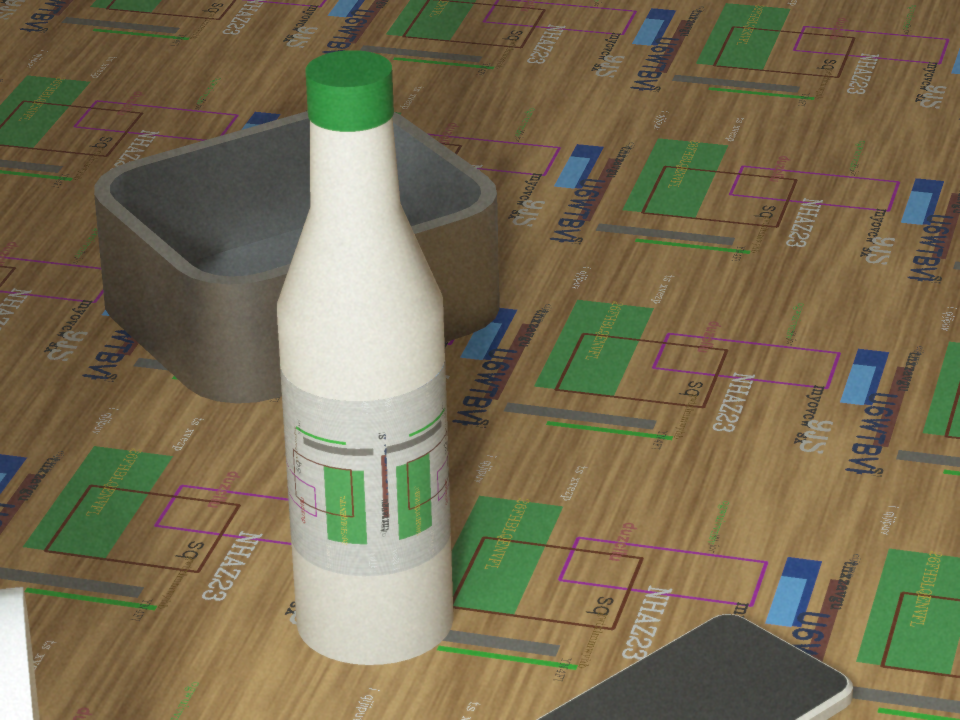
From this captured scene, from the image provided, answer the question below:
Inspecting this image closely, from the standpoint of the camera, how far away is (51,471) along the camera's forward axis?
1314mm

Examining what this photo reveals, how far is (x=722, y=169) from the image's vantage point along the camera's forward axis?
1536mm

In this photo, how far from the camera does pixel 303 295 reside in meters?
1.13

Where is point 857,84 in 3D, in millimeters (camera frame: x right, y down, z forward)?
(191, -140, 1615)

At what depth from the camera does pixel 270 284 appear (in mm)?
1333

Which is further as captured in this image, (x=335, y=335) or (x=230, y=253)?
(x=230, y=253)

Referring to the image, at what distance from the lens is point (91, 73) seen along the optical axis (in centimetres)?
164.7

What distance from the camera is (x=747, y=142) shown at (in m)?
1.56

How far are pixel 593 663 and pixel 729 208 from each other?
371 millimetres

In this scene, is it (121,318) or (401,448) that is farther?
(121,318)

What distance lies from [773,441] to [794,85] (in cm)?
34.3

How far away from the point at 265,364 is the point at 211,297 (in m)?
0.04

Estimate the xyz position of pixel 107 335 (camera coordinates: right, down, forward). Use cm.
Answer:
(-16.5, -1.1, 141.0)

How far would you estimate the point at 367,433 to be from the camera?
114.0cm

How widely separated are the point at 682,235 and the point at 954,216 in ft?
0.42

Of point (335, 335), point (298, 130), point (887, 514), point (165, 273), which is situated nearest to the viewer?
point (335, 335)

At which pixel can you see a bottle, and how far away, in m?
(363, 388), 1.131 m

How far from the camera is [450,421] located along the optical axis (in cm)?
134.1
